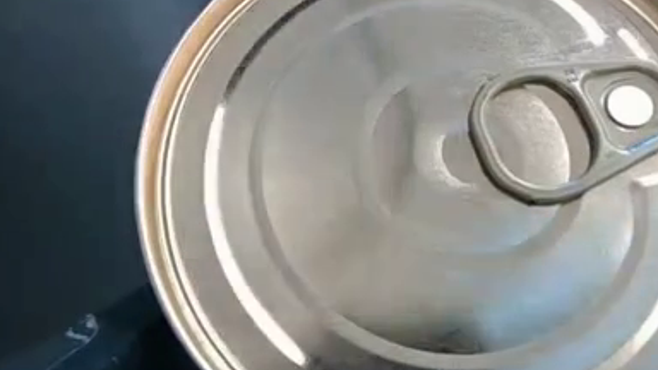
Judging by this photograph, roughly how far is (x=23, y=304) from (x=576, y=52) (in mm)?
225

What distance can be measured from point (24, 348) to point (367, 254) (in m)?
0.20

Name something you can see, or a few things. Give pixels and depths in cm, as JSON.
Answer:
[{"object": "gold-lidded tin", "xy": [454, 192], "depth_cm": 7.7}]

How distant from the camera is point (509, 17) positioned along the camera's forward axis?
87 millimetres

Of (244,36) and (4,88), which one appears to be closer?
(244,36)

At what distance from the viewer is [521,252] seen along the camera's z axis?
0.07 m

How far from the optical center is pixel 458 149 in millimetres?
79

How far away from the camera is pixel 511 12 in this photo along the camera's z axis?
3.44 inches

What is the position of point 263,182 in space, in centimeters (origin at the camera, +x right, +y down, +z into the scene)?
(-0.9, 0.0, 8.3)

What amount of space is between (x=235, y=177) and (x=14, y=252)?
194 mm

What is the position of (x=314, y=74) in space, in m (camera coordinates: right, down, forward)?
(-0.002, -0.017, 0.088)

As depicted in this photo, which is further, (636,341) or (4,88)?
(4,88)

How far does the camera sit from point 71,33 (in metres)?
0.28

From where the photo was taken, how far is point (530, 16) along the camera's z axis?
3.42 inches

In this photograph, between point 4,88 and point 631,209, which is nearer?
point 631,209

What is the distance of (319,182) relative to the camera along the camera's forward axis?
0.269 ft

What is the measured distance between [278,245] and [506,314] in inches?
1.28

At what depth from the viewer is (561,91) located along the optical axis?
80mm
